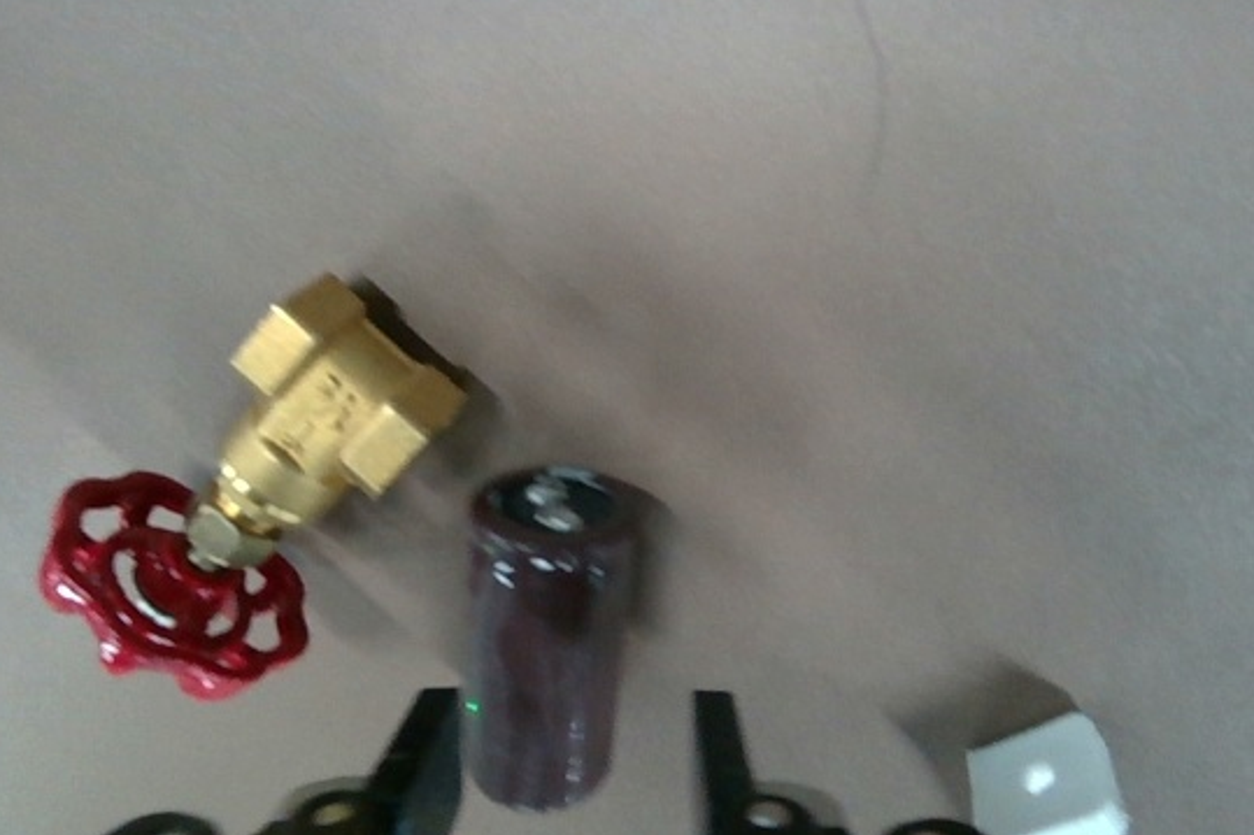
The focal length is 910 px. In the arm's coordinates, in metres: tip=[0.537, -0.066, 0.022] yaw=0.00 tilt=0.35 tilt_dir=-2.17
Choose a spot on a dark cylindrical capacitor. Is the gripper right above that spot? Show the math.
Dark cylindrical capacitor: pixel (554, 633)
Going straight down, the gripper lands at: (576, 760)
Gap right in the picture ≈ -0.002 m
Gap up in the picture ≈ 0.029 m
Picture right, in the arm's axes = (cos(yaw), sin(yaw)) = (cos(0.00), sin(0.00)) = (1.000, 0.000)
Picture up, in the arm's axes = (-sin(yaw), cos(yaw)) = (0.000, 1.000)
Move = gap right · picture right + gap up · picture up = -0.002 · (1.000, 0.000) + 0.029 · (0.000, 1.000) = (-0.002, 0.029) m
Goal = tip + move = (0.537, -0.066) + (-0.002, 0.029) = (0.535, -0.037) m
Distance to move = √((-0.002)² + 0.029²) = 0.029 m
Lined up (within 0.02 m)? 0.029 ≥ 0.02, so no
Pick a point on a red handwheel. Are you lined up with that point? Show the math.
Red handwheel: pixel (205, 612)
Going straight down, the gripper lands at: (576, 760)
Gap right in the picture ≈ -0.070 m
Gap up in the picture ≈ 0.027 m
Picture right, in the arm's axes = (cos(yaw), sin(yaw)) = (cos(0.00), sin(0.00)) = (1.000, 0.000)
Picture up, in the arm's axes = (-sin(yaw), cos(yaw)) = (0.000, 1.000)
Move = gap right · picture right + gap up · picture up = -0.070 · (1.000, 0.000) + 0.027 · (0.000, 1.000) = (-0.070, 0.027) m
Goal = tip + move = (0.537, -0.066) + (-0.070, 0.027) = (0.467, -0.039) m
Distance to move = √((-0.070)² + 0.027²) = 0.075 m
Lined up (within 0.02 m)? 0.075 ≥ 0.02, so no
